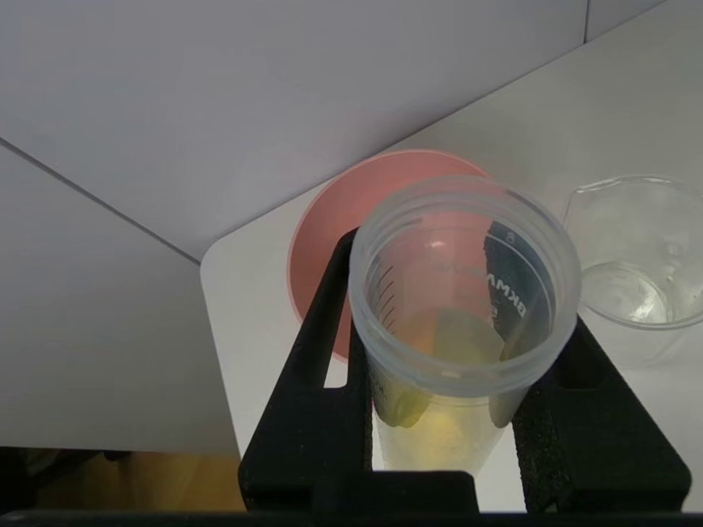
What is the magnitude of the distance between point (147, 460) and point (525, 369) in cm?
140.2

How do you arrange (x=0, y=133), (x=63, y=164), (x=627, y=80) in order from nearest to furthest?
(x=0, y=133) < (x=63, y=164) < (x=627, y=80)

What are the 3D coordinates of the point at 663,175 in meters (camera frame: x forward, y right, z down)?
(0.325, 0.228, -0.065)

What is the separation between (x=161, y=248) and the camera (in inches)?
16.80

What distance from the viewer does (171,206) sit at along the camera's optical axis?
0.389m

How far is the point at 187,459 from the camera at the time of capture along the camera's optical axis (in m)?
1.213

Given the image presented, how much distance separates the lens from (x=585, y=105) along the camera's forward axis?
369 millimetres

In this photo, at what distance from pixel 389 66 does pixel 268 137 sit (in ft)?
0.345

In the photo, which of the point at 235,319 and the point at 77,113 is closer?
the point at 77,113

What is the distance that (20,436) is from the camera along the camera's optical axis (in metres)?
0.631

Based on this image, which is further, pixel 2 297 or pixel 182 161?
pixel 2 297

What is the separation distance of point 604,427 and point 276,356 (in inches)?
13.07

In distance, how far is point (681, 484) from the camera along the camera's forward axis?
6.0cm

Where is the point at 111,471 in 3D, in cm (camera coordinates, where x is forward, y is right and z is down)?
(129.2, -62.8, 54.8)

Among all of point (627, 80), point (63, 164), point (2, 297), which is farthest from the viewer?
point (2, 297)

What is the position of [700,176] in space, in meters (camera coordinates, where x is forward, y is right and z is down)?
(0.316, 0.250, -0.062)

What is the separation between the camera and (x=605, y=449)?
0.066 meters

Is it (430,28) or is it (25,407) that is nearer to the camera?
(430,28)

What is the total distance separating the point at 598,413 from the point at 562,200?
1.015 ft

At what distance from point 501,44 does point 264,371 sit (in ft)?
1.049

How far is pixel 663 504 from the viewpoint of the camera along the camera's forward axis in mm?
61

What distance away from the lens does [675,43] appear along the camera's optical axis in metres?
0.361

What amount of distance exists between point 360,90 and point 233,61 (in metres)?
0.097
